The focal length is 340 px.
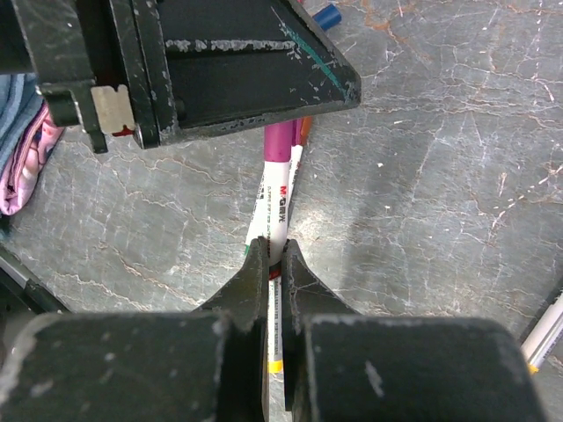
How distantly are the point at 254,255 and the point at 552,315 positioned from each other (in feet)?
0.505

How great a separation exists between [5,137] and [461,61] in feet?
1.159

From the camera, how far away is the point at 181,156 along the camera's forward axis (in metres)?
0.260

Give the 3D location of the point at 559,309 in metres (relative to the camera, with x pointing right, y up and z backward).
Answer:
(0.135, -0.047, -0.165)

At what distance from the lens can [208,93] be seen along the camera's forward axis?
10.1 cm

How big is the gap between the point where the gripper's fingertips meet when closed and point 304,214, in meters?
0.076

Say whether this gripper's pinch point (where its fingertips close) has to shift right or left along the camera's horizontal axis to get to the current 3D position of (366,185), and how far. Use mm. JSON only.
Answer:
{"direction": "right", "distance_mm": 54}

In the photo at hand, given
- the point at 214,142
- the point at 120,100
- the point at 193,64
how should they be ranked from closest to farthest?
1. the point at 120,100
2. the point at 193,64
3. the point at 214,142

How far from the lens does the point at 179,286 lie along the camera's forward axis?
0.254m

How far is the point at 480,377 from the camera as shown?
1.22 inches

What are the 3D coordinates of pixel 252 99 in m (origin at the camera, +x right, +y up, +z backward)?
(-0.009, 0.036, -0.110)

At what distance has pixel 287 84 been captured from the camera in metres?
0.115

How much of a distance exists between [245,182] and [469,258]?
5.73 inches

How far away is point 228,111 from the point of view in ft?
0.347

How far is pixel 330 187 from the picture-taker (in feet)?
0.714

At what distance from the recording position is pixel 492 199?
18.5cm

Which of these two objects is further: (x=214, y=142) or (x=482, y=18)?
(x=214, y=142)

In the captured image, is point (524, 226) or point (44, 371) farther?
point (524, 226)

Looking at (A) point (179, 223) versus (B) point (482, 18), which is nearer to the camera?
(B) point (482, 18)

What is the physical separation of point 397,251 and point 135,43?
17.1 centimetres

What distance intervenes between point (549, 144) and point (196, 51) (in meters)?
0.184

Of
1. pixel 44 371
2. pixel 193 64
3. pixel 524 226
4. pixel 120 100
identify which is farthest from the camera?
pixel 524 226

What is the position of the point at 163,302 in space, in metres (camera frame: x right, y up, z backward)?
(-0.089, -0.069, -0.258)

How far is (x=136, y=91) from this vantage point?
80mm

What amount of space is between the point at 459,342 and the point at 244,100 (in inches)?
3.69

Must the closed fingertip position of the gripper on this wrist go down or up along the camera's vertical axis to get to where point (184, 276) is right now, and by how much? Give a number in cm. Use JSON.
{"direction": "down", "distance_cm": 3.1}

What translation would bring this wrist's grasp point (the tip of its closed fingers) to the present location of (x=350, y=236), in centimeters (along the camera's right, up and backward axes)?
(4.4, 0.2, -6.2)
